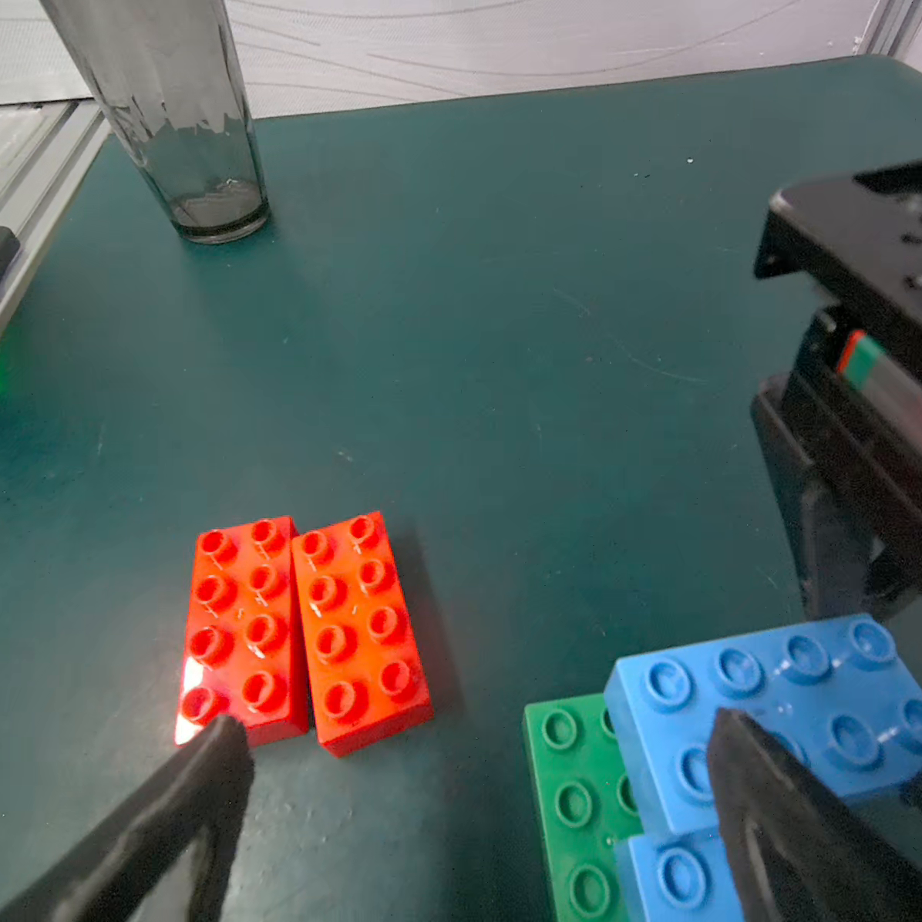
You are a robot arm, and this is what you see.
offset from gripper axis to the green brick near x=570, y=797 - Right 1.1 inches; down 1.9 inches.
remaining fingertip advance to the green brick near x=570, y=797 - 0.9 inches.
the red bricks near x=258, y=622 sideways correction - Left 2.5 inches.
the red bricks near x=258, y=622 approach depth from fingertips - 2.4 inches.
